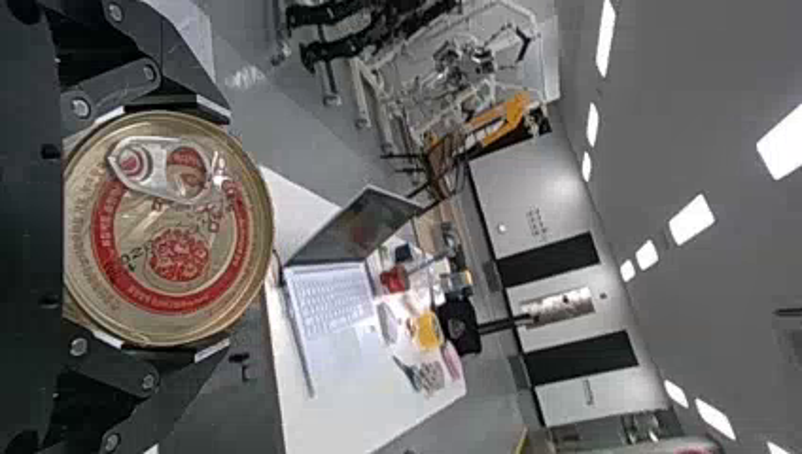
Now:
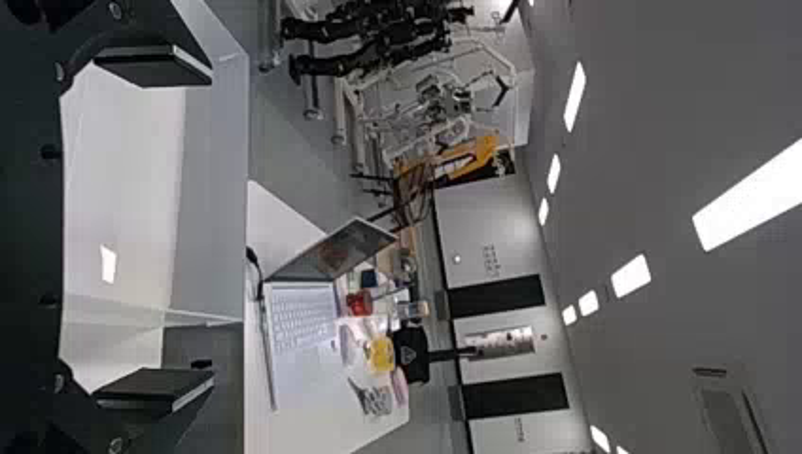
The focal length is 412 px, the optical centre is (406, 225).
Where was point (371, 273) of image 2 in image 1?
[406, 249]
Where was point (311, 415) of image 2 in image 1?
[355, 398]
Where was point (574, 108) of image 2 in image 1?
[606, 48]
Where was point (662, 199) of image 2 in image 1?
[718, 131]
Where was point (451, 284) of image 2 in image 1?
[499, 254]
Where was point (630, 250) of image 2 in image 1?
[688, 192]
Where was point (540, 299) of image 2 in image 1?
[593, 258]
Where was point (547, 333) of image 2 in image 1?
[606, 292]
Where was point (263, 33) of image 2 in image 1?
[269, 25]
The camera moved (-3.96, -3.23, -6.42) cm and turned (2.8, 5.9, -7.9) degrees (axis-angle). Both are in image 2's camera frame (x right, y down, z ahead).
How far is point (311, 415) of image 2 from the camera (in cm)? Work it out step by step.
Same point in image 1: (355, 398)
Lens distortion: small
With the camera's turn undone = (355, 398) rotated by (-2.8, -5.9, 7.9) degrees = (284, 414)
Disparity in x = 284 - 311 = -27 px
Pixels from centre = 284 - 406 = -122 px
Depth = (focal length * move right - pixels from centre * move ahead) / disparity = (412 * (-3.96) - (-122) * (-6.42)) / (-27) = (-1631.52 - 783.24) / (-27) = -2414.76 / (-27) = 89.4 cm
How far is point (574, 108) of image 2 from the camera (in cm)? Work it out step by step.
Same point in image 1: (606, 48)
Lens distortion: small
With the camera's turn undone = (606, 48) rotated by (-2.8, -5.9, 7.9) degrees = (572, 103)
Disparity in y = 103 - 108 = -5 px, too small to triangulate
Depth by eye ≈ 521.3 cm
